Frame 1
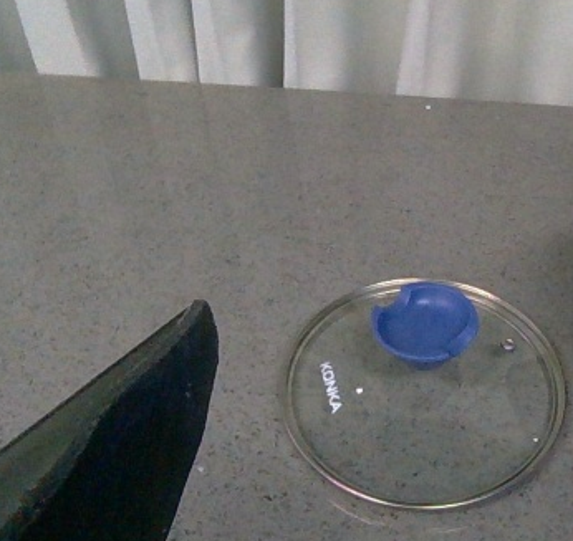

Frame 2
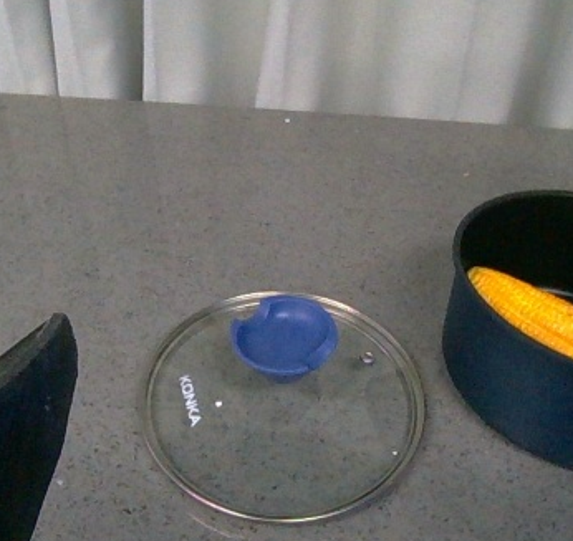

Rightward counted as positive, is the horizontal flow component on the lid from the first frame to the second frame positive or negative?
negative
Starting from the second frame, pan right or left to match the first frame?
left
